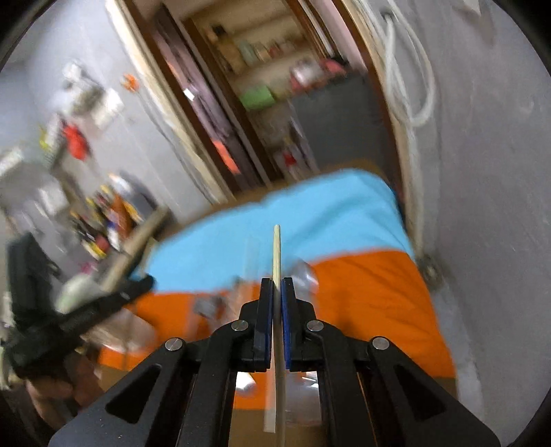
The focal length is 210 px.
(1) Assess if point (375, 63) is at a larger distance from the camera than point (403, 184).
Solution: No
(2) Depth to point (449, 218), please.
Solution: Around 61.4 cm
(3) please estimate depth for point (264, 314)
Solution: Around 8.7 cm
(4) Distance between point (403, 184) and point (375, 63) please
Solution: Around 48.3 cm
